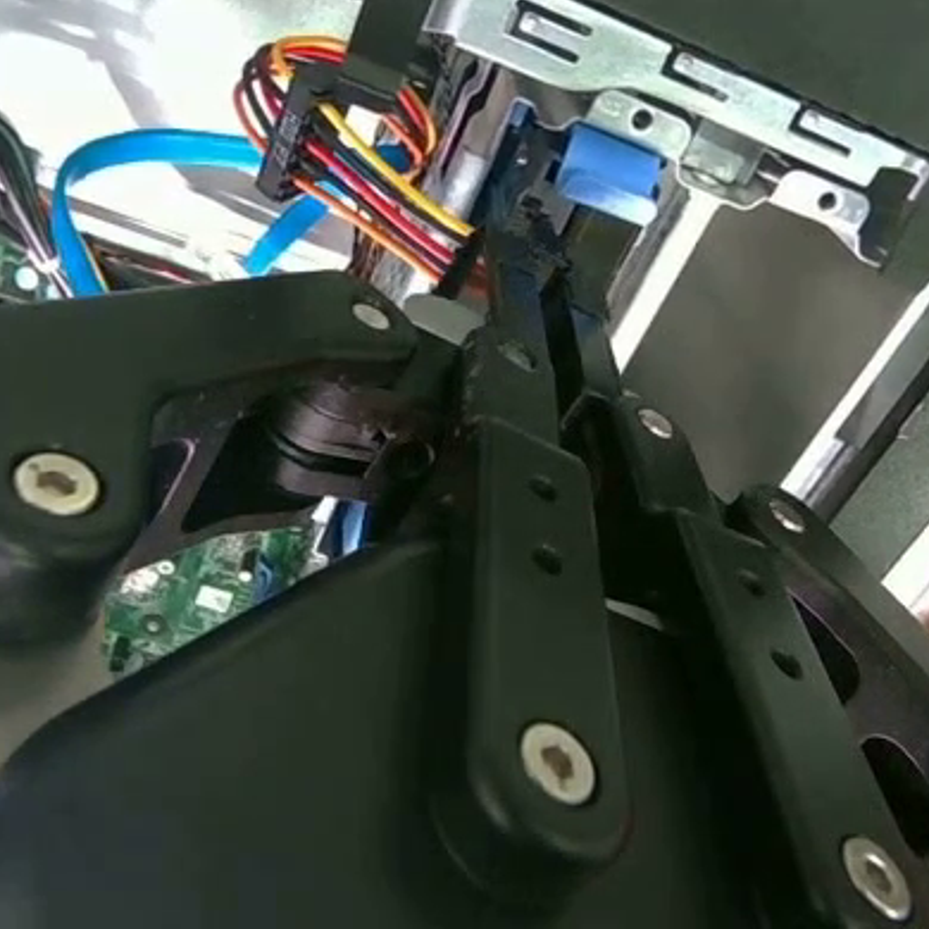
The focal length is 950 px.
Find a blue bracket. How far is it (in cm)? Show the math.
Position in the image: (610, 170)
Endpoints: (560, 157), (659, 191)
Apparent size = sqrt((659 - 560)**2 + (191 - 157)**2) = 105 px
Physical size ~ 1.8 cm
Distance = focal length * physical size / apparent size = 950 * 1.8 / 105 = 16.3 cm
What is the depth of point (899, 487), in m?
0.17
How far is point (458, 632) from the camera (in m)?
0.07
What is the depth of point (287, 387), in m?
0.10
